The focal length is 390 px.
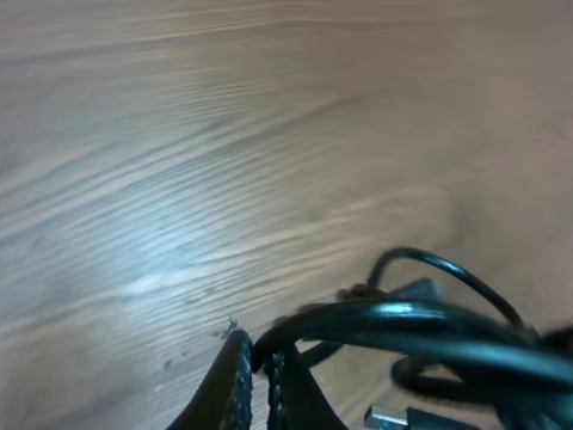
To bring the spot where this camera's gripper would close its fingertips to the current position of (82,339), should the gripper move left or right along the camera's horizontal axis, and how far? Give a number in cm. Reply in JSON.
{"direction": "left", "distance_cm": 14.6}

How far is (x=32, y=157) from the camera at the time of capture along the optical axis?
29.7cm

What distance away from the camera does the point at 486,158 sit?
1.692 ft

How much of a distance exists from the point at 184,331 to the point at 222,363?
256mm

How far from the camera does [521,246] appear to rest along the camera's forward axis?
1.642 feet

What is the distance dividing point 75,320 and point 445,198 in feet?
1.331

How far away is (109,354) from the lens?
285 mm

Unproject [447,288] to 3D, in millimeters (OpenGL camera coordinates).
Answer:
(176, -81, -435)

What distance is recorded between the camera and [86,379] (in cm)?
27.5

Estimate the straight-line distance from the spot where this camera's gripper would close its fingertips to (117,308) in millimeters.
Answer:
240

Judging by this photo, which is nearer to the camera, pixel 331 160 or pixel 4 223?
pixel 4 223

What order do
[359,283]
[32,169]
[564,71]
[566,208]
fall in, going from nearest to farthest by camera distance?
1. [32,169]
2. [359,283]
3. [566,208]
4. [564,71]

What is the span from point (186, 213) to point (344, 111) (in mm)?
216

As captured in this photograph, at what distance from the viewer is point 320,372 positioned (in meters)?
0.351

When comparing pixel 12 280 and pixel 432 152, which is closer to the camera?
pixel 12 280

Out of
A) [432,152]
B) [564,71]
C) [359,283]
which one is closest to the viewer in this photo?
[359,283]

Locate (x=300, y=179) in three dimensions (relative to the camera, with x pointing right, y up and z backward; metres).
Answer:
(0.013, 0.035, -0.393)

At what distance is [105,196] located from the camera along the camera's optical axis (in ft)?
1.024

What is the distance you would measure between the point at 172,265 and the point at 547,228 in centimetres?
48.9

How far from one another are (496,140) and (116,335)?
20.31 inches

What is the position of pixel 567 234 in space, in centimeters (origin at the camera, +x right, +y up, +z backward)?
(38.2, -2.7, -54.4)

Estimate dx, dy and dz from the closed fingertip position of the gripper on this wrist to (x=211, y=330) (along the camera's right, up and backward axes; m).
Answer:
(-0.057, -0.062, -0.226)

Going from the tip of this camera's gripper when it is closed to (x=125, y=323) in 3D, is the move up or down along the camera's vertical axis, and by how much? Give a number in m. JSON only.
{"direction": "down", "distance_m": 0.050}

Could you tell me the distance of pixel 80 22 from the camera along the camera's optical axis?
340 mm

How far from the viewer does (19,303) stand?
27.0 cm

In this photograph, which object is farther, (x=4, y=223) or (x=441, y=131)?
(x=441, y=131)

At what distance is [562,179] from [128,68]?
23.28 inches
